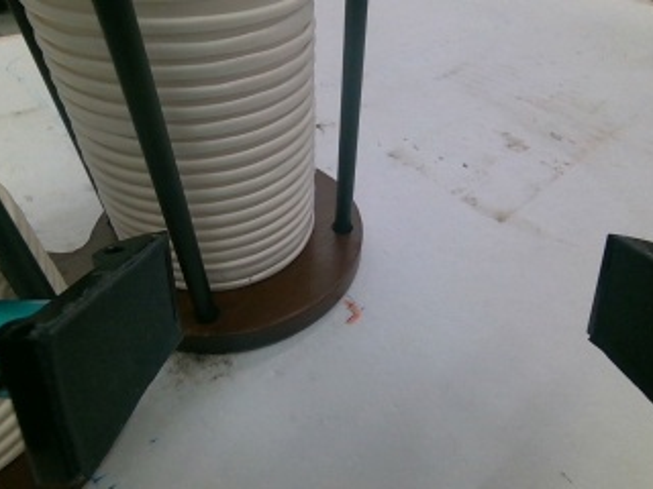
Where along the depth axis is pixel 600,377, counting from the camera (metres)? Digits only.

0.149

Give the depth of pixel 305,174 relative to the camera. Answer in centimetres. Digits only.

15.2

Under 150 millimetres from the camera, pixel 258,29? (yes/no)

Yes.

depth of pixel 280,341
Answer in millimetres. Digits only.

157

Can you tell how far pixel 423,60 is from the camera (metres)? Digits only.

0.345

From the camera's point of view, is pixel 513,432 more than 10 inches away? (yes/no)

No.

